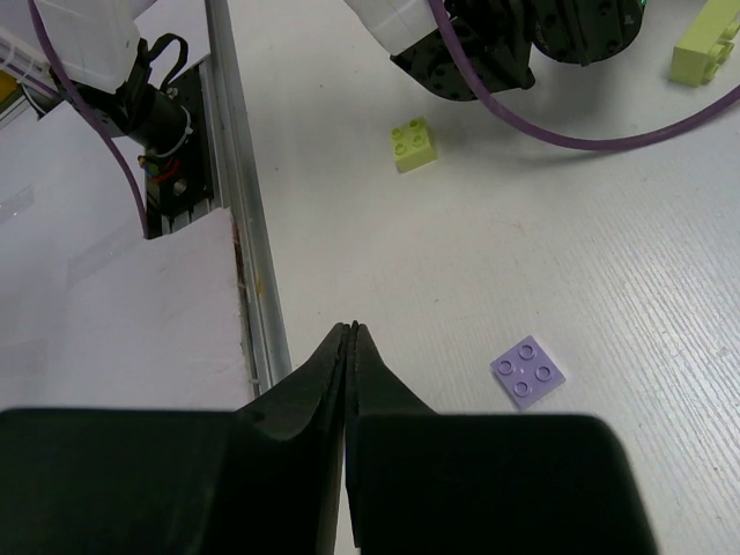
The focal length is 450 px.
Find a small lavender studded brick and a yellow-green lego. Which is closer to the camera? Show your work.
Small lavender studded brick: pixel (525, 370), depth ≈ 27.5 cm
Yellow-green lego: pixel (412, 141), depth ≈ 36.2 cm
Compare the depths: 27.5 < 36.2
Answer: small lavender studded brick
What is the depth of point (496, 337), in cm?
30.8
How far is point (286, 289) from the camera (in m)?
0.404
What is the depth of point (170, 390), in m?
0.428
